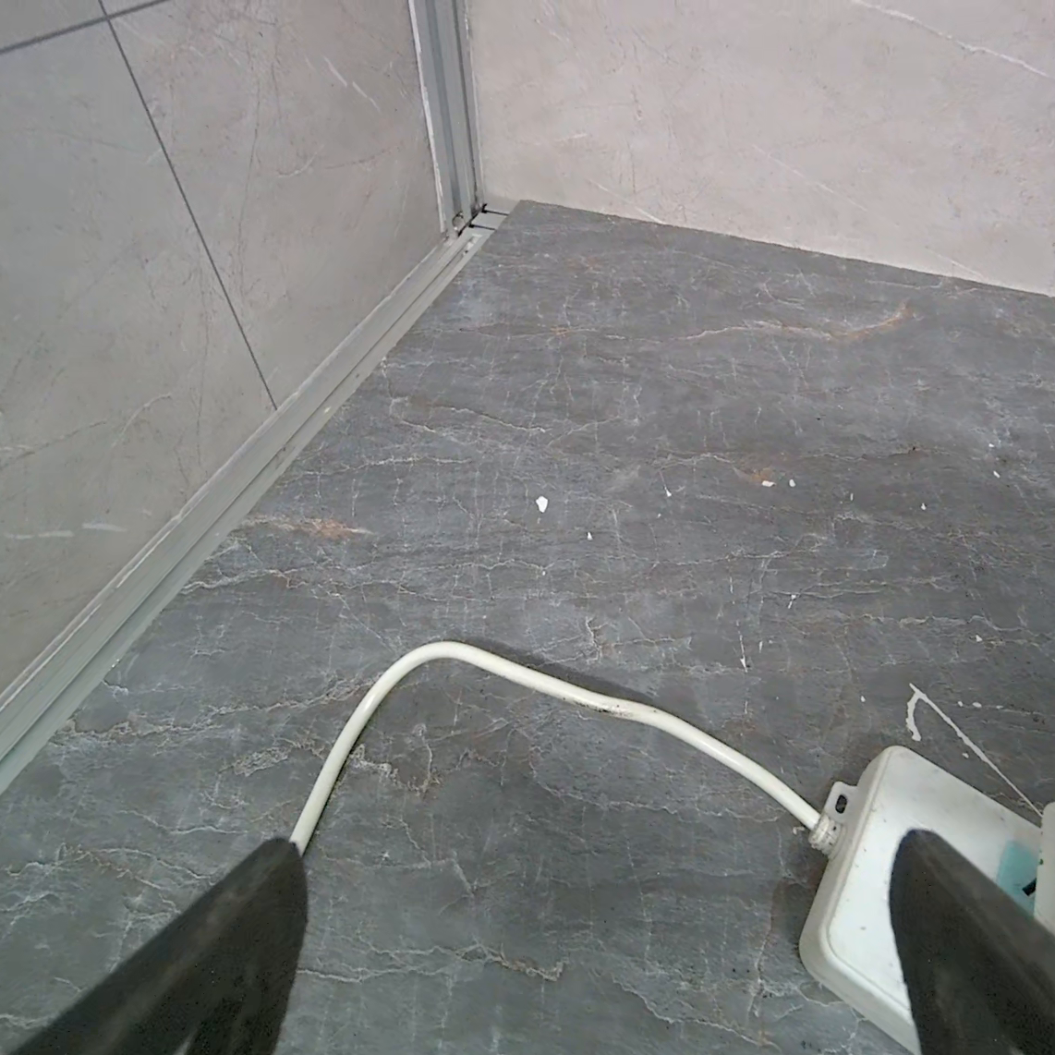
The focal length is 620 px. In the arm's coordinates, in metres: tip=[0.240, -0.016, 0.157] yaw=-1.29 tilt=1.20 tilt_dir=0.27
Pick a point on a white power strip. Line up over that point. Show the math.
White power strip: at (905, 794)
Where the gripper would land: (581, 1014)
Error right in the picture ≈ 0.115 m
Error up in the picture ≈ 0.056 m
Picture right, in the arm's axes = (cos(yaw), sin(yaw)) = (cos(-1.29), sin(-1.29)) = (0.277, -0.961)
Picture up, in the arm's axes = (-sin(yaw), cos(yaw)) = (0.961, 0.277)
Move = error right × picture right + error up × picture up = 0.115 × (0.277, -0.961) + 0.056 × (0.961, 0.277) = (0.086, -0.095) m
New position = tip + move = (0.240, -0.016) + (0.086, -0.095) = (0.326, -0.111) m
Distance to move = √(0.086² + (-0.095)²) = 0.128 m
Lined up before the move (within 0.02 m)? 0.128 ≥ 0.02, so no
